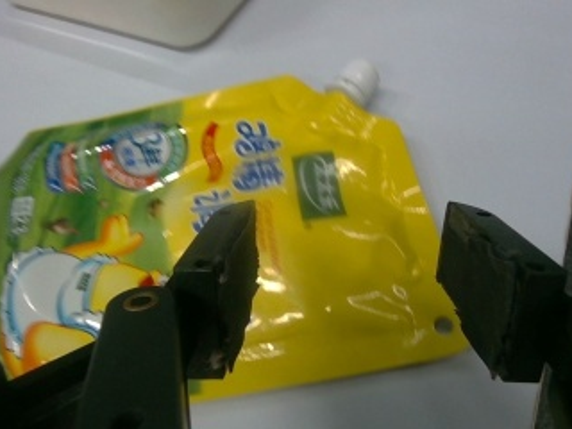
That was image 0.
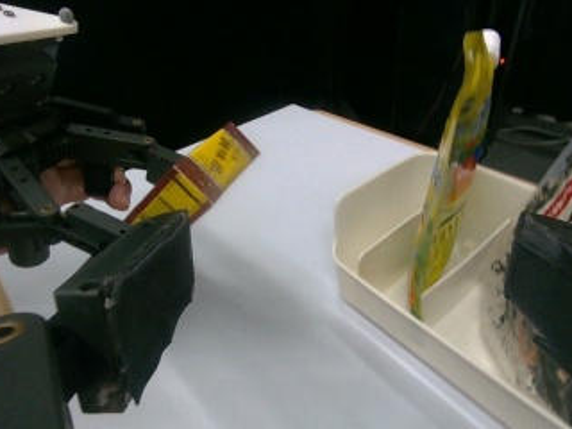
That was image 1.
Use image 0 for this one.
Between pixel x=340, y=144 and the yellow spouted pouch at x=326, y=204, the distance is 3.2 centimetres.
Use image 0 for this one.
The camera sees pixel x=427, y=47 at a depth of 22.1 centimetres.
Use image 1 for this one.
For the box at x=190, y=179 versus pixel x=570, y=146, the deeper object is pixel x=570, y=146.
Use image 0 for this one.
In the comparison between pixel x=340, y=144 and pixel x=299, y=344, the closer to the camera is pixel x=299, y=344.
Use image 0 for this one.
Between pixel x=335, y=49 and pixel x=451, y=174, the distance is 11.1 centimetres.
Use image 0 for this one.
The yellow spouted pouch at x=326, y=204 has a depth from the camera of 16.4 centimetres.
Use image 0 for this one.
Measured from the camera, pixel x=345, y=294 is 14.9 centimetres away.
